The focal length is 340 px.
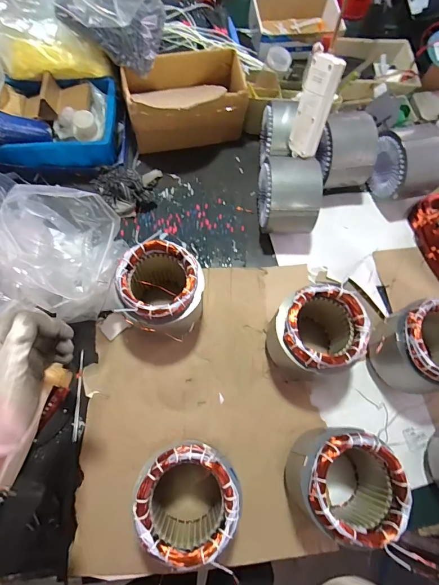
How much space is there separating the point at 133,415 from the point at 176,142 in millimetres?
641

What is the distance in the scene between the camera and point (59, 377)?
1.841 feet

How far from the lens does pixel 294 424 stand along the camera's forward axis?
65.6cm

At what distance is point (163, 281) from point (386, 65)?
961mm

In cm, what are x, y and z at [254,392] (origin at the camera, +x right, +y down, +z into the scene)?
(7.0, 19.8, 67.1)

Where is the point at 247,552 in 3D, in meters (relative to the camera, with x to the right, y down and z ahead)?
(0.048, 0.441, 0.573)

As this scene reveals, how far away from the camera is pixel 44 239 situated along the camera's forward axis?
570 mm

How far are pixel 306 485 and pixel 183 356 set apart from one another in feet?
1.041

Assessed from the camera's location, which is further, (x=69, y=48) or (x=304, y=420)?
(x=69, y=48)

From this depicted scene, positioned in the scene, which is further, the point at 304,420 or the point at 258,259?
the point at 258,259

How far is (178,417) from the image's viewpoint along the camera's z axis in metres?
0.650

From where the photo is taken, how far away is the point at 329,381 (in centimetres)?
66.8

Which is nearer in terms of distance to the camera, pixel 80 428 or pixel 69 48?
pixel 80 428

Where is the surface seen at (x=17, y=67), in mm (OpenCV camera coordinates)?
(-455, -505, 760)

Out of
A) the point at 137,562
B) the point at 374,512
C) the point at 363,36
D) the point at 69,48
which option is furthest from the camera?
the point at 363,36

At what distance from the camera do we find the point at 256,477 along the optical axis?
624mm

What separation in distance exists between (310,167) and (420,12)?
83.5 cm

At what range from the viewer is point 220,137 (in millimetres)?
863

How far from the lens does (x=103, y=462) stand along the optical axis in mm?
621

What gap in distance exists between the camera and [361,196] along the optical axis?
0.866 metres

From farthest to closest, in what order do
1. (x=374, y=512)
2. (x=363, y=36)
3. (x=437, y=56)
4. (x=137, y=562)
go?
(x=363, y=36) > (x=437, y=56) > (x=137, y=562) > (x=374, y=512)

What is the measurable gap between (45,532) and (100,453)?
14.2 centimetres

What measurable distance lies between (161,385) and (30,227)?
364mm
